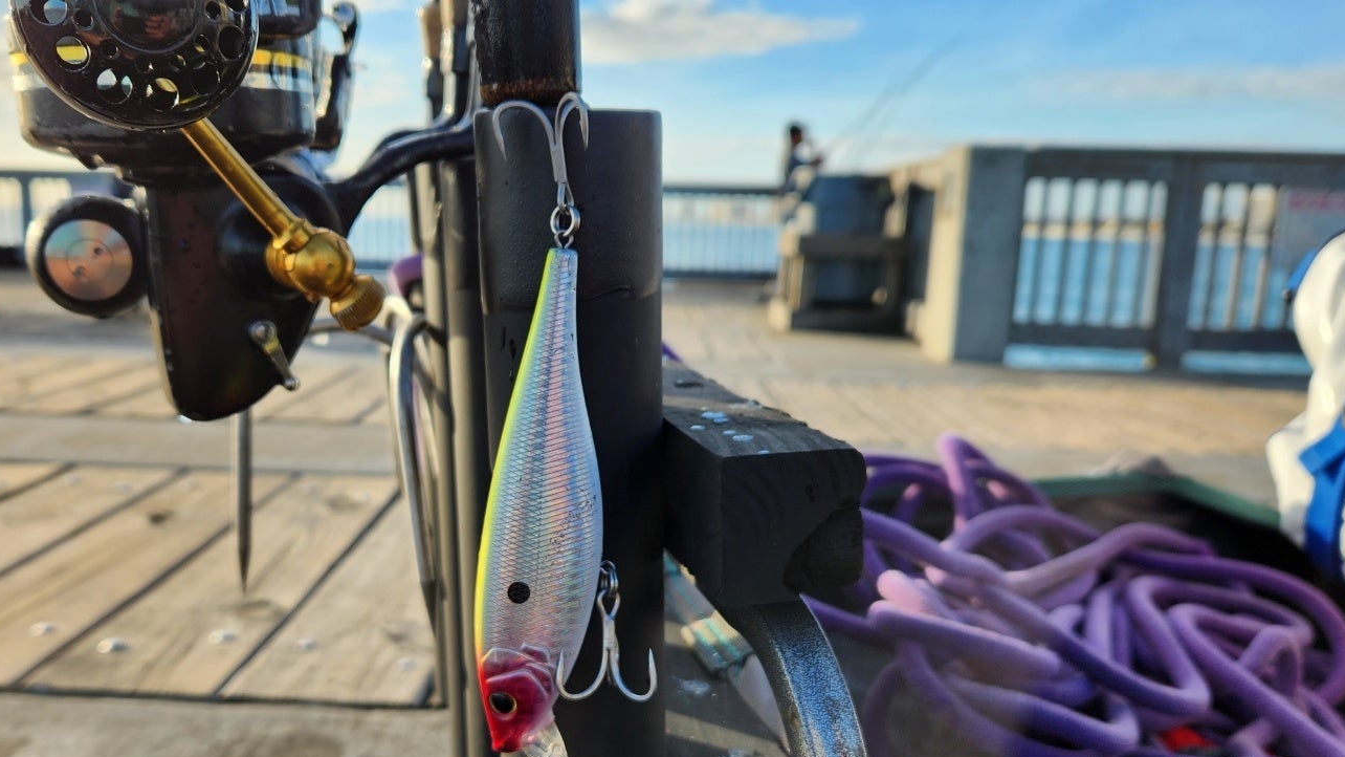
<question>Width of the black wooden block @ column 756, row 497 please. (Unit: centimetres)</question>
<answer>4.0 centimetres wide.</answer>
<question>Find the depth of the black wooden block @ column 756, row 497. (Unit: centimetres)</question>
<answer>Depth: 26.9 centimetres.</answer>
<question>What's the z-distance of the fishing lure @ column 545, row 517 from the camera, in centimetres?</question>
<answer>Estimated at 26.1 centimetres.</answer>
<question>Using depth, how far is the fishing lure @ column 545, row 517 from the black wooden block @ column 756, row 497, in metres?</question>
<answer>Close to 0.043 metres.</answer>
